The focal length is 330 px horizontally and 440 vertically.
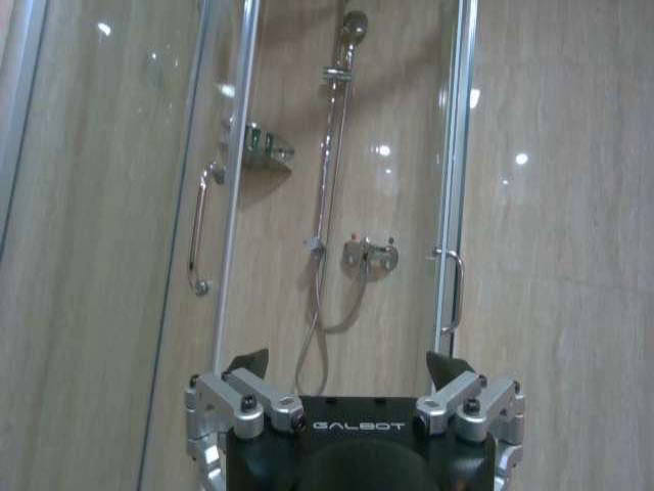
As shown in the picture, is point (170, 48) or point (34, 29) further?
point (170, 48)

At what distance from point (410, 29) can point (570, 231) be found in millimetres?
776

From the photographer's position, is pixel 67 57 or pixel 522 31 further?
pixel 522 31

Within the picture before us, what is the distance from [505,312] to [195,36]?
1.176 metres

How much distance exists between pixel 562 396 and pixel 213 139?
1.263 m

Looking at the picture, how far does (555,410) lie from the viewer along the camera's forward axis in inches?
39.51

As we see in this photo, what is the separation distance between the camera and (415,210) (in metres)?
1.167

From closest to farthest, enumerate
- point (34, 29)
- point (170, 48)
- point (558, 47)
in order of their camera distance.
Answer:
point (34, 29)
point (170, 48)
point (558, 47)

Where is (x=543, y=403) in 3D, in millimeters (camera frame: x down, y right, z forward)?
(352, 652, 1013)

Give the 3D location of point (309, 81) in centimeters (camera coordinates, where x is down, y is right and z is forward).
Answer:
(-50.1, -8.6, 131.2)

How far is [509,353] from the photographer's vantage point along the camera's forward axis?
3.453ft

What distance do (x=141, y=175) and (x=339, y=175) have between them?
65.1 cm

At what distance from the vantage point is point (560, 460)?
3.225ft

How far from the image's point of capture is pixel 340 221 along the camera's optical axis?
121.0 cm

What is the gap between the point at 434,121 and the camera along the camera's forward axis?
3.931 ft

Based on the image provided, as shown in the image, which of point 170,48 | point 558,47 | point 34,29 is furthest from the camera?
point 558,47

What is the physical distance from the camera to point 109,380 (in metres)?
0.737

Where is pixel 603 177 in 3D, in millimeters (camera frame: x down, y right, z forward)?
(-176, 875, 1058)

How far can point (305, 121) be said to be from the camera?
129.1 centimetres

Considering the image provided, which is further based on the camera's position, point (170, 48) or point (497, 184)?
point (497, 184)

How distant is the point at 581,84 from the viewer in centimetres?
109.9

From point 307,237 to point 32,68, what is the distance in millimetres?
798

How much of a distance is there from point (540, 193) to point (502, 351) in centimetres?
41.1
